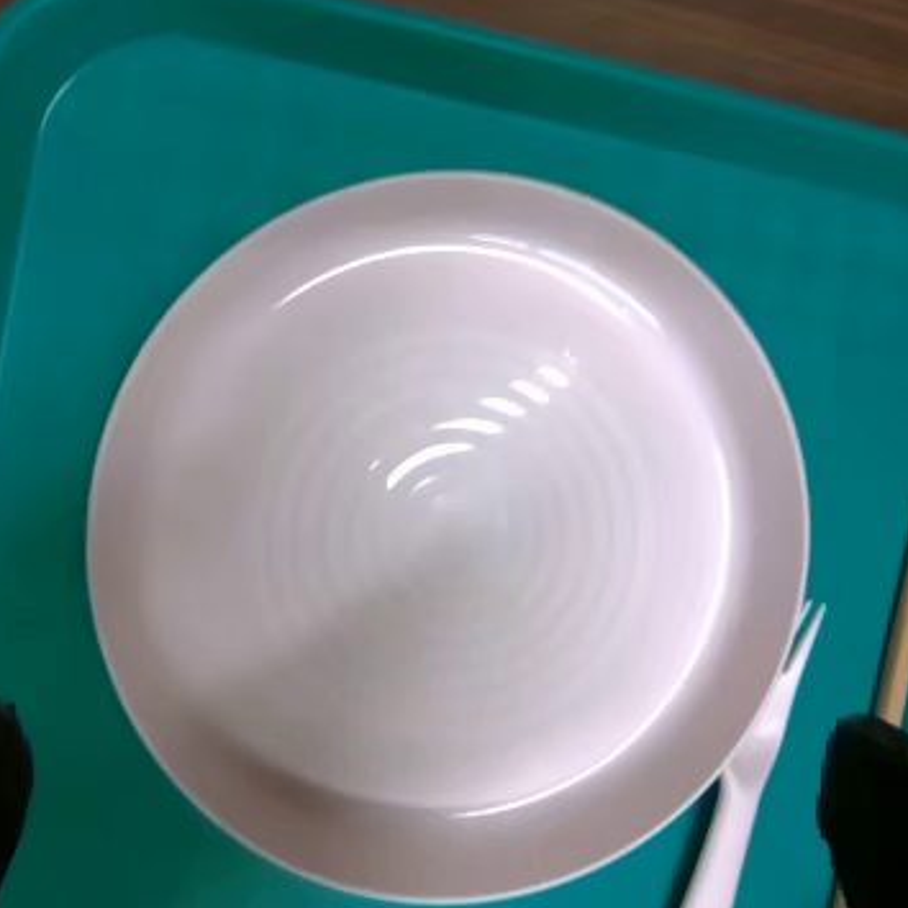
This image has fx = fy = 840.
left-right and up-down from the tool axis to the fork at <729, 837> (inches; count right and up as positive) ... [3.4, -5.1]
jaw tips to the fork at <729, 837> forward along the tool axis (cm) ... 9.3
